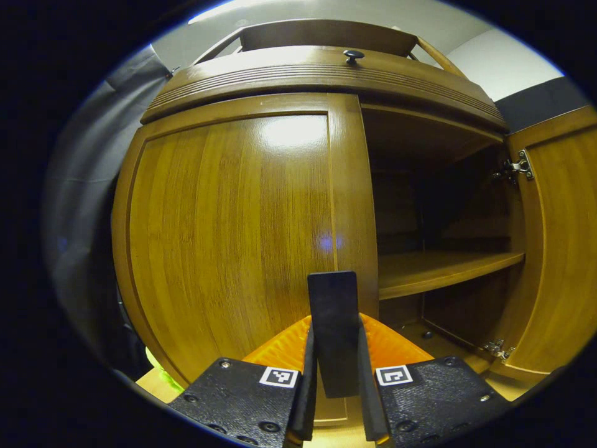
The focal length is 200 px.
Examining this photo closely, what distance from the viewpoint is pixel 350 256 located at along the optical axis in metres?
0.141

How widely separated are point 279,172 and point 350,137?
0.070 meters

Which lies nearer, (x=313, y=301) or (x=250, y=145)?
(x=313, y=301)

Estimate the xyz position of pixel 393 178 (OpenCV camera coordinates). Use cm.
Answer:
(27.4, -15.6, 52.2)

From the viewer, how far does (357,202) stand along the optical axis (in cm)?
14.6

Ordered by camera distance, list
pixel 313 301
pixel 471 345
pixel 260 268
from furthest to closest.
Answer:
pixel 471 345 → pixel 260 268 → pixel 313 301

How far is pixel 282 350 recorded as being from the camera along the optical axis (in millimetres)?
84

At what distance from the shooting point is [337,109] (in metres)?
0.157

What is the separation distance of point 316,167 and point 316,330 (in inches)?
5.25

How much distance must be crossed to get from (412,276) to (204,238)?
20.3 centimetres

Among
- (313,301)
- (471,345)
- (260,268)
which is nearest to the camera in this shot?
(313,301)

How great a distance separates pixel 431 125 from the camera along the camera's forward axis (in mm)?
187

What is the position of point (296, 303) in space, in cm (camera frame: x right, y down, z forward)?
(-0.4, 6.9, 14.1)

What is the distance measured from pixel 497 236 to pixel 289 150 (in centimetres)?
36.4

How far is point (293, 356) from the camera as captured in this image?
79 mm

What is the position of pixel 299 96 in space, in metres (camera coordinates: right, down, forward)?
(-0.006, -0.144, 0.160)

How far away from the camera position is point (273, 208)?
150mm

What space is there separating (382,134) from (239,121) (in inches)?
7.82

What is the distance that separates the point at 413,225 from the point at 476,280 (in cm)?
28.0

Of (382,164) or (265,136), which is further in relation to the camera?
(382,164)

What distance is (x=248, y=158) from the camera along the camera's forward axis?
15.5cm

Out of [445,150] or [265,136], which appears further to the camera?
[445,150]

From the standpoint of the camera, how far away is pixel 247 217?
0.150 meters
